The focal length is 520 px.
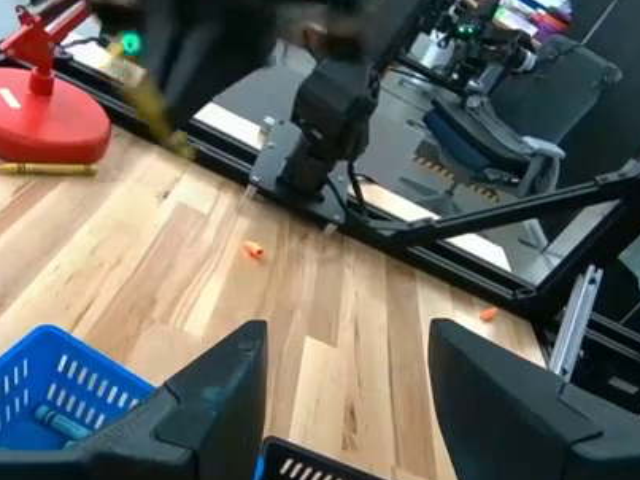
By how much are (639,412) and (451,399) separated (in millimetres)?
813

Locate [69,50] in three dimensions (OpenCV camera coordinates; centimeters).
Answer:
(-32.1, -24.2, 65.1)

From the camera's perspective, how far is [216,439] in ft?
0.214

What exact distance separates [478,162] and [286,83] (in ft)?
4.093

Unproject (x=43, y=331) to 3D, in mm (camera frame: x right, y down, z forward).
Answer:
(-159, 53, 288)

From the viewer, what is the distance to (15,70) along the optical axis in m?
0.537

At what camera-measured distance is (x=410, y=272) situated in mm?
655

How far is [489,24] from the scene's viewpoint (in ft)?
5.237

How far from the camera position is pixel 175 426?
0.201 feet

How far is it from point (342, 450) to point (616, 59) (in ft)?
11.742

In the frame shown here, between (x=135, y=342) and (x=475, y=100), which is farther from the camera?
(x=475, y=100)

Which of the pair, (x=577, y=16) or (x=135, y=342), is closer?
(x=135, y=342)

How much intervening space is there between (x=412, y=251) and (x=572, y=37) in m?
3.662

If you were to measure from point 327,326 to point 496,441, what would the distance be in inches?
16.84

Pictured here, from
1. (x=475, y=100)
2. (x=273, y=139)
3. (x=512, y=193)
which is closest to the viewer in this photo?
(x=273, y=139)

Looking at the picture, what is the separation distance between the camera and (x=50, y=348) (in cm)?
29.4

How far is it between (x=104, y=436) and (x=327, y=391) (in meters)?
0.393

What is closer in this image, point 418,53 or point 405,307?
point 405,307

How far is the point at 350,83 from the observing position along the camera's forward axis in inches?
21.62

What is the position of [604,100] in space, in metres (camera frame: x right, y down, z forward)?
(1.656, -0.810, 3.058)

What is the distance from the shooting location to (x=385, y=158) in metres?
1.694

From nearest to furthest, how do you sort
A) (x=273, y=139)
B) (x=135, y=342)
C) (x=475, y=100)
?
(x=135, y=342) → (x=273, y=139) → (x=475, y=100)

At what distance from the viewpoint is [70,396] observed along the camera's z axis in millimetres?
305
